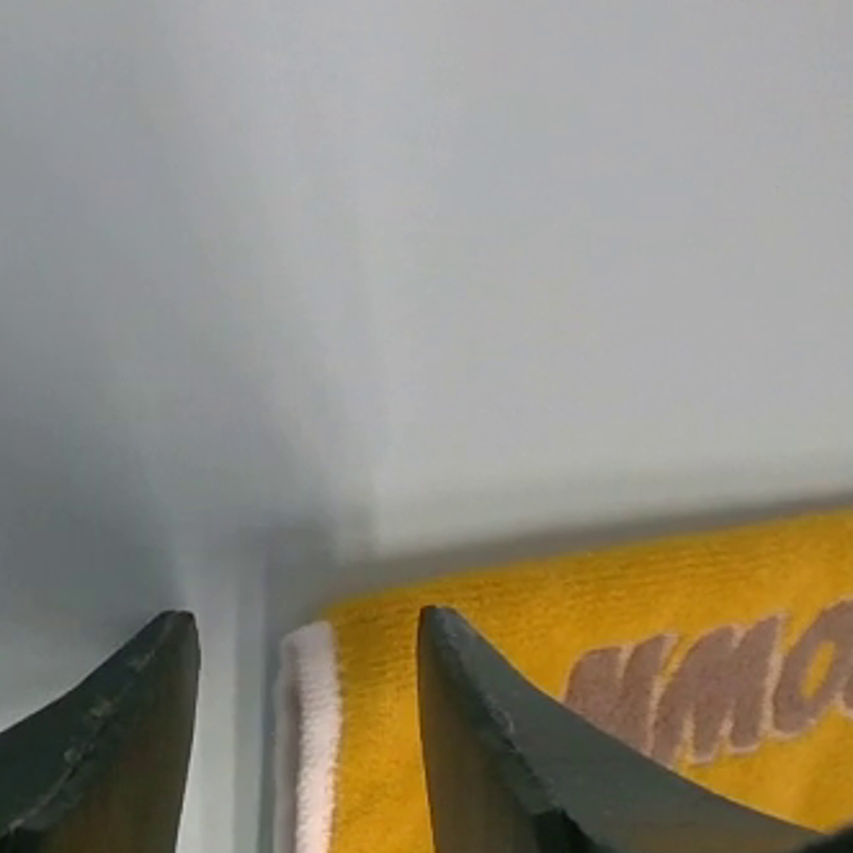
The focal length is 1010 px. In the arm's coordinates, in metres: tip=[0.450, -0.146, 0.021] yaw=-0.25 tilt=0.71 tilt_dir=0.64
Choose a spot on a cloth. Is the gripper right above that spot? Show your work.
Cloth: at (836, 666)
Where the gripper would land: (262, 597)
Offset right in the picture ≈ 0.159 m
Offset up in the picture ≈ -0.056 m
Picture right, in the arm's axes = (cos(yaw), sin(yaw)) = (cos(-0.25), sin(-0.25)) = (0.969, -0.247)
Picture up, in the arm's axes = (-sin(yaw), cos(yaw)) = (0.247, 0.969)
Move = offset right · picture right + offset up · picture up = 0.159 · (0.969, -0.247) + (-0.056) · (0.247, 0.969) = (0.140, -0.094) m
New position = tip + move = (0.450, -0.146) + (0.140, -0.094) = (0.590, -0.240) m
Distance to move = √(0.140² + (-0.094)²) = 0.169 m
Lined up (within 0.02 m)? 0.169 ≥ 0.02, so no
